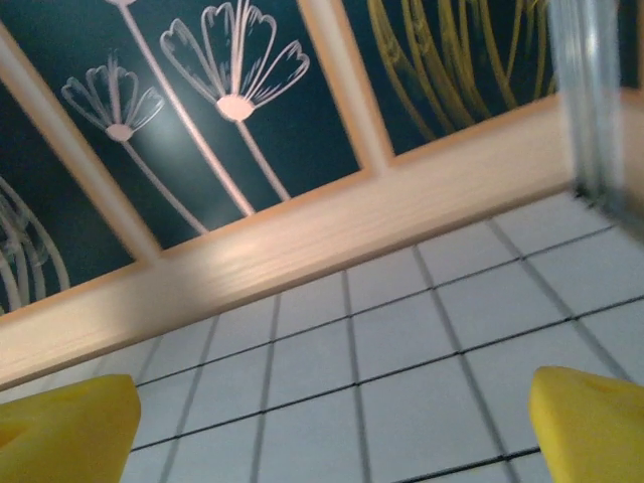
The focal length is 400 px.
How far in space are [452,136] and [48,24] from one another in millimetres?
482

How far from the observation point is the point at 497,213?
0.524m

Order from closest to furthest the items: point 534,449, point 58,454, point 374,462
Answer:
point 58,454 → point 534,449 → point 374,462

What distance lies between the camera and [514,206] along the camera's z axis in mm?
521

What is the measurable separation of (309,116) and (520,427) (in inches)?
15.22

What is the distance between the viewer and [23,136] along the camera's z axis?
494 millimetres

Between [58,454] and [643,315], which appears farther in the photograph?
[643,315]

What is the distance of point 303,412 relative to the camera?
37.5cm

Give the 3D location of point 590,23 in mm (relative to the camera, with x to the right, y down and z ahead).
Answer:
(282, -233, 413)

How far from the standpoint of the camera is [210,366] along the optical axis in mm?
488

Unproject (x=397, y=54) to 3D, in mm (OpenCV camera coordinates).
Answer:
(88, -220, 454)

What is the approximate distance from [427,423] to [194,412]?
0.256 metres

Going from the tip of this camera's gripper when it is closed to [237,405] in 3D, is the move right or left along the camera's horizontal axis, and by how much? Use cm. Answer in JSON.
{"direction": "left", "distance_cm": 9.0}

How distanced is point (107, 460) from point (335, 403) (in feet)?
1.019

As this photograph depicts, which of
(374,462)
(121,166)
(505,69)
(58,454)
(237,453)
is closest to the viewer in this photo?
(58,454)

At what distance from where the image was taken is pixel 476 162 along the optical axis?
0.513 metres

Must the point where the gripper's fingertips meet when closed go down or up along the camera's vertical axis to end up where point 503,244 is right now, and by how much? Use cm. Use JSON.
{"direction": "up", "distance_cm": 3.6}

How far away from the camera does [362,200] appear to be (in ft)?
1.758

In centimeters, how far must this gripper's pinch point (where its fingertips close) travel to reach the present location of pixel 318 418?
29.7

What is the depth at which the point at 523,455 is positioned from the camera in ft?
0.886

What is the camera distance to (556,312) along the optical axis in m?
0.355

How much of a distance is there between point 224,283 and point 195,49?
315 millimetres

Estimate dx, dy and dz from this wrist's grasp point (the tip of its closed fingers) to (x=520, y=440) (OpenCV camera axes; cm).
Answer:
(13.9, 10.3, 18.5)

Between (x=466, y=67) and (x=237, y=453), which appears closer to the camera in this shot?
(x=237, y=453)

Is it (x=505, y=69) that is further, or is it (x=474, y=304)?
(x=505, y=69)

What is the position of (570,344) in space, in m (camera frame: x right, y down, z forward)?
(0.205, 0.081, 0.325)

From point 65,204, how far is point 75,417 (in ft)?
1.844
